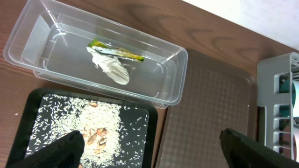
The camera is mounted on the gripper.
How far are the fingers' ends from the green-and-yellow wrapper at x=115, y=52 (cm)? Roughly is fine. Approx. 29 cm
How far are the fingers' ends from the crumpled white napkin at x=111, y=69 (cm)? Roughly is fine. Approx. 29 cm
